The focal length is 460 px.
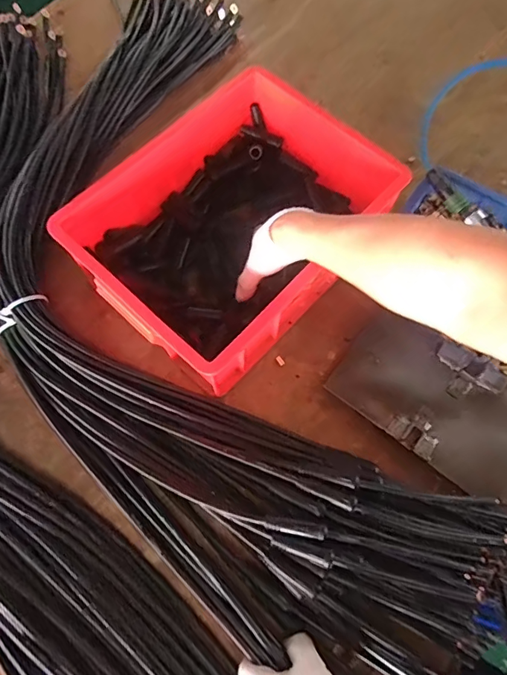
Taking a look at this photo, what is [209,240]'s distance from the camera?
2.327 feet

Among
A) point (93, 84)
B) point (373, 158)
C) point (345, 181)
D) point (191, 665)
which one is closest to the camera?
point (191, 665)

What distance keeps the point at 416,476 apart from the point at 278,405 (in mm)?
210

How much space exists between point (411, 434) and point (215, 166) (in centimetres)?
49.4

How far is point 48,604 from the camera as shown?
1.728 ft

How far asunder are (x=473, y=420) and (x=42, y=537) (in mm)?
582

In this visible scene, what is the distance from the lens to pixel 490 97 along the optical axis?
0.89m

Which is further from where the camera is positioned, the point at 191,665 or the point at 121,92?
the point at 121,92

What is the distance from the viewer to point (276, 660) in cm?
50.7

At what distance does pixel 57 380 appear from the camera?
0.62m

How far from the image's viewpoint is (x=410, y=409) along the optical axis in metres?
0.65

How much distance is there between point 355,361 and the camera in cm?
67.0

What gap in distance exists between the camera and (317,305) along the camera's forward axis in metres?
0.69

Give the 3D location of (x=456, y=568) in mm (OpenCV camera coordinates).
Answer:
(247, 280, 553)

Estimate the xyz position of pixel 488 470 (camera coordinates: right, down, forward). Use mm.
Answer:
(312, 177, 605)

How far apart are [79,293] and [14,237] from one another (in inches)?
4.81

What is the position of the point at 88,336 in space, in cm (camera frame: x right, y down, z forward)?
(-25.1, -0.1, 69.2)

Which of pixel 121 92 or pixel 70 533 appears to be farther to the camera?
pixel 121 92

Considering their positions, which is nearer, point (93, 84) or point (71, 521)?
point (71, 521)

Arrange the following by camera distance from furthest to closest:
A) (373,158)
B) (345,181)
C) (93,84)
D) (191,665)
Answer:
(93,84) > (345,181) > (373,158) > (191,665)

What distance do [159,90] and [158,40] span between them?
0.379ft

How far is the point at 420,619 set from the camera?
54.1 centimetres

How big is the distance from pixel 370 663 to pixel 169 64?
1.02 meters
